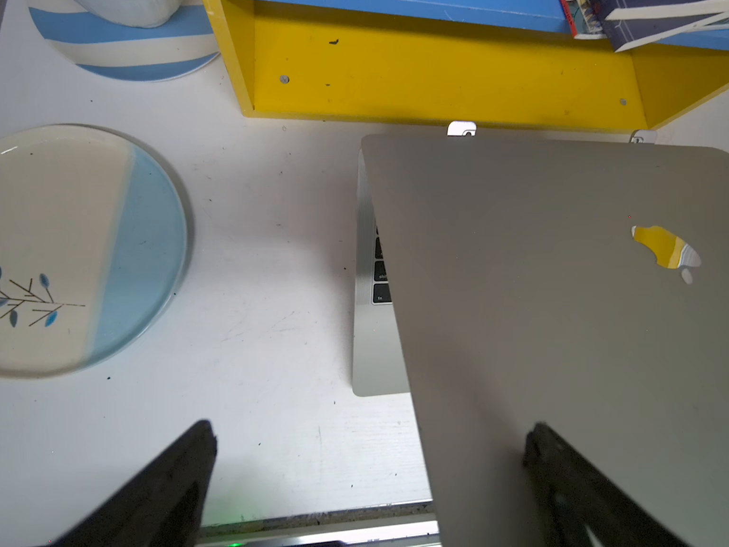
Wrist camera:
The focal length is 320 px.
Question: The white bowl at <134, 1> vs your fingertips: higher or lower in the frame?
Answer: higher

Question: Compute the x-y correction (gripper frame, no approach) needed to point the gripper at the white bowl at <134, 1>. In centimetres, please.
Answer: 21.0 cm left, 14.7 cm up

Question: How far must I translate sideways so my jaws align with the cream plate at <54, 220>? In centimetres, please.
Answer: 28.4 cm left

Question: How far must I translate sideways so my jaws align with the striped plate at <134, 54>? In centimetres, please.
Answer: 24.5 cm left

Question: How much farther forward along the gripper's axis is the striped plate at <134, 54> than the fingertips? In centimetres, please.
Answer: 31.7 cm

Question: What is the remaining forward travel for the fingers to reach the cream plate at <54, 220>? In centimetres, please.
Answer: 20.6 cm

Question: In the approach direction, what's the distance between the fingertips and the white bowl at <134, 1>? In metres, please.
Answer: 0.282 m

